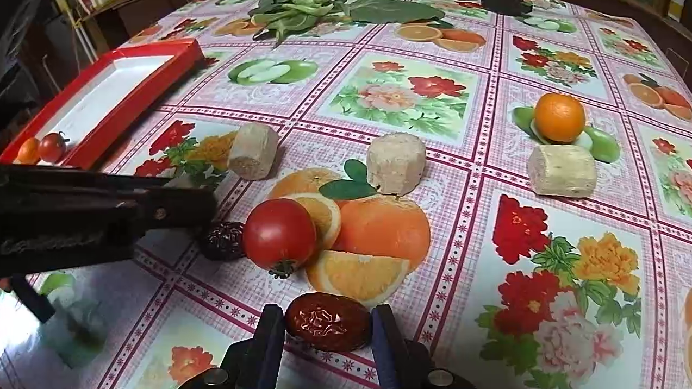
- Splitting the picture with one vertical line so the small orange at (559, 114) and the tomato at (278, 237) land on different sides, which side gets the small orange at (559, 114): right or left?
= right
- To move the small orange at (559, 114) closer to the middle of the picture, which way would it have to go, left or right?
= left
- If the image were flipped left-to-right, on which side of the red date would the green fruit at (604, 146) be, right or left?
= left
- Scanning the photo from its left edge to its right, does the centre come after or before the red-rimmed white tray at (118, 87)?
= after
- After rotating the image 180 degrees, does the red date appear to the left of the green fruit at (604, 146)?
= no
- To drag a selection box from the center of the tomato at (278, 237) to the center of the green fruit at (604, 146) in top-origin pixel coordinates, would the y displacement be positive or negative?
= negative
